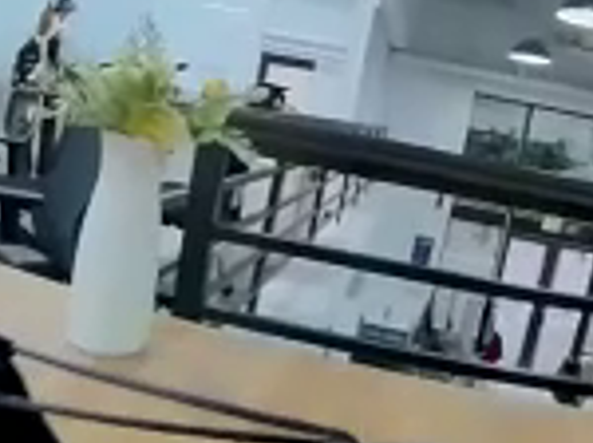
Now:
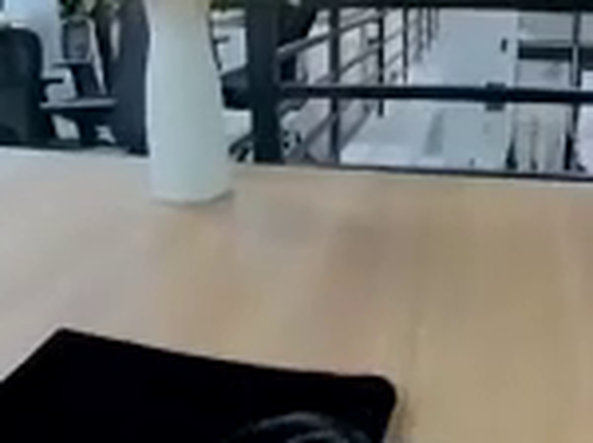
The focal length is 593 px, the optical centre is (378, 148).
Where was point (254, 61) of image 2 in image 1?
[198, 184]
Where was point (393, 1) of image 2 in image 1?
[343, 166]
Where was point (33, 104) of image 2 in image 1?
out of view
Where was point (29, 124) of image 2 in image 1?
out of view
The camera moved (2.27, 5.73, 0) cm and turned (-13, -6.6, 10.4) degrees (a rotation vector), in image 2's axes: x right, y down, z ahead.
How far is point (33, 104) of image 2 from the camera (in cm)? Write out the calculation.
In image 1: out of view, so can't triangulate
Depth ≈ 146.8 cm
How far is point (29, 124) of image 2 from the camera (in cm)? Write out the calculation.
In image 1: out of view, so can't triangulate
Depth ≈ 144.8 cm
